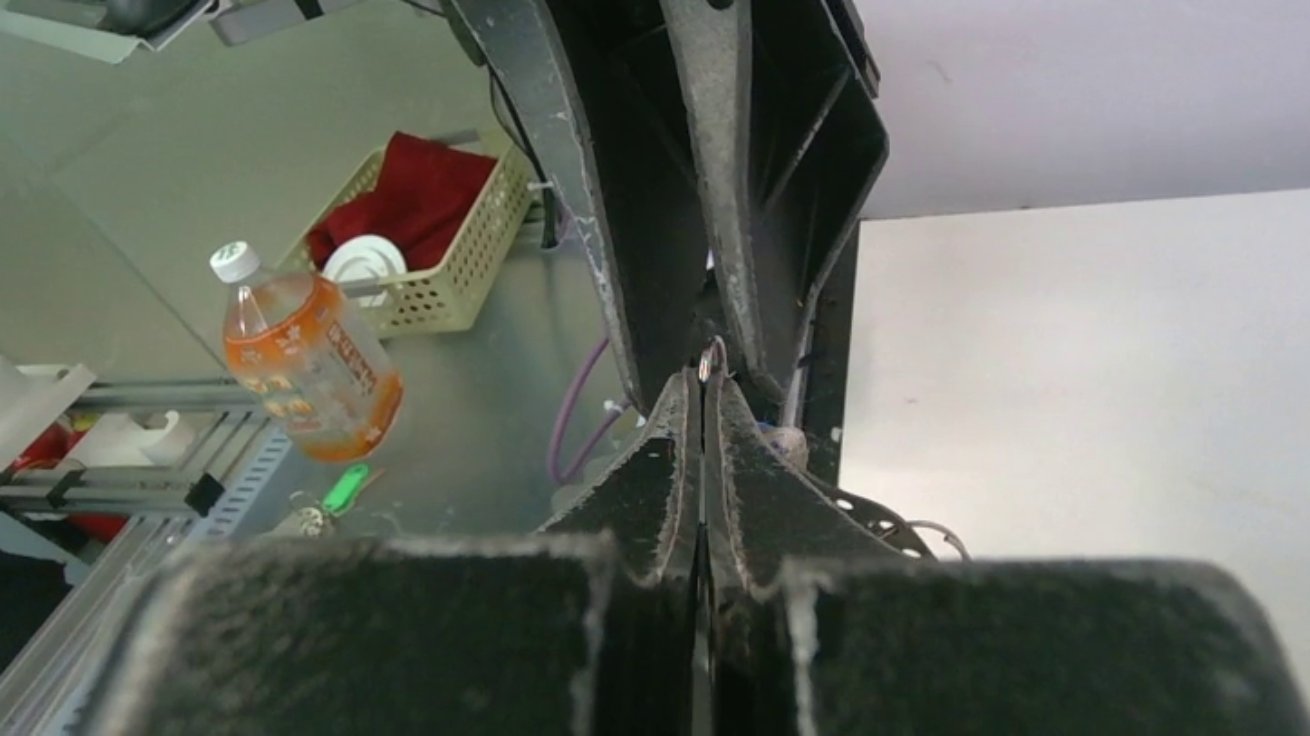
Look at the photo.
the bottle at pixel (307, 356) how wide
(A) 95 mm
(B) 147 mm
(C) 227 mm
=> (A)
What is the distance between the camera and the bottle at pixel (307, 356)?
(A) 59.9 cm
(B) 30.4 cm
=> (A)
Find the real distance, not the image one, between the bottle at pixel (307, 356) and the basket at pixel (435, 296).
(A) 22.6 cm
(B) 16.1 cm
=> (B)
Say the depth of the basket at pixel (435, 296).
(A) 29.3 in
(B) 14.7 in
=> (A)
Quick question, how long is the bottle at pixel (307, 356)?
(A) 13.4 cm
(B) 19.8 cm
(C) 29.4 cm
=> (B)
